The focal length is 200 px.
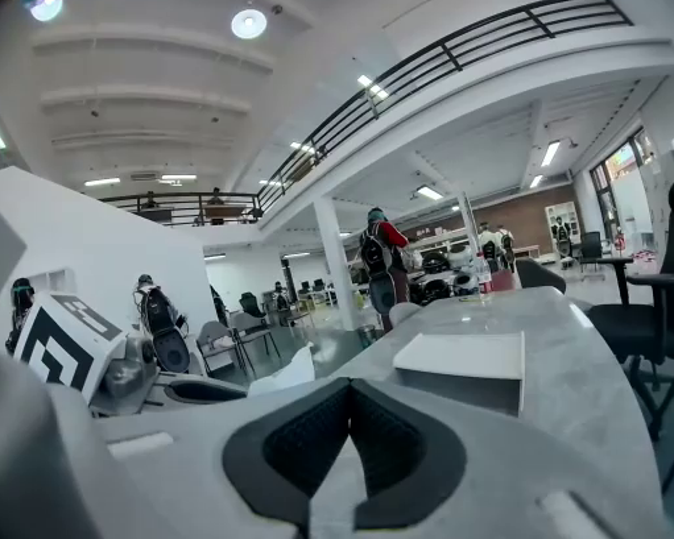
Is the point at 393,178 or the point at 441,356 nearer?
the point at 441,356

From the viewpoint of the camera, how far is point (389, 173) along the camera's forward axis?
3318 millimetres

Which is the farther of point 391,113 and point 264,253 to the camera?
point 264,253

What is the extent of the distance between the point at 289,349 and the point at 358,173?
298.4 cm

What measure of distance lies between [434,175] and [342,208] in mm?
2084

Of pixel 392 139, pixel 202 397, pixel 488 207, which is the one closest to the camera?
pixel 202 397

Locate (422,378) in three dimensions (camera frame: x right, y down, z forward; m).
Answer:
(0.167, 0.216, 0.336)

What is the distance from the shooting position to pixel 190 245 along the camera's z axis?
2.70m

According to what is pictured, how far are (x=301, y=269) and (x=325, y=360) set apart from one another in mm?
3221

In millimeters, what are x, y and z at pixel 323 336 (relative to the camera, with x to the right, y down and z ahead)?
(-245, 1191, 3404)

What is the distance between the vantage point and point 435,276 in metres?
2.38

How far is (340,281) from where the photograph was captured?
127.96 inches

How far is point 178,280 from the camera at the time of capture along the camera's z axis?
242.6 centimetres

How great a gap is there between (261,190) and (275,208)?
1276 mm

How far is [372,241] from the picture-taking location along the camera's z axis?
2.01 meters

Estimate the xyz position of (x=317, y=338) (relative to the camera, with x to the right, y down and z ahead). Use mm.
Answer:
(-365, 1220, 3419)

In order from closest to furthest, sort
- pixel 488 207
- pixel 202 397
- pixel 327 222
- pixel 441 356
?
1. pixel 202 397
2. pixel 441 356
3. pixel 327 222
4. pixel 488 207

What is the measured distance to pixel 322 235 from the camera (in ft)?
11.17

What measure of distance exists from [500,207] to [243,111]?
6691 mm

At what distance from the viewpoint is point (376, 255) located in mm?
1991

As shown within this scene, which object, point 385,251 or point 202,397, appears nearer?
point 202,397

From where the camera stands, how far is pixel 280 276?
5.53 metres

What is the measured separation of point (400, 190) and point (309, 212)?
2.05 metres
